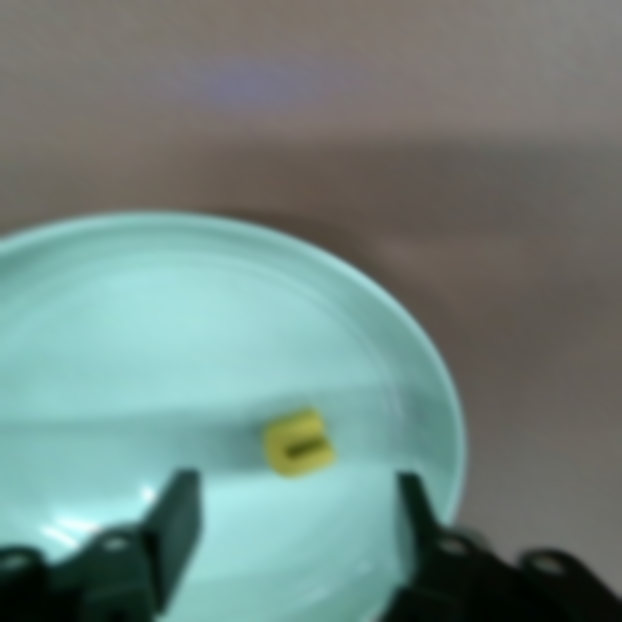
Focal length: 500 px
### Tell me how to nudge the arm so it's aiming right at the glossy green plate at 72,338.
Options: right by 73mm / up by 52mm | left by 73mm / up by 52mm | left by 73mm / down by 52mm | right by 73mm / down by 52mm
left by 73mm / up by 52mm

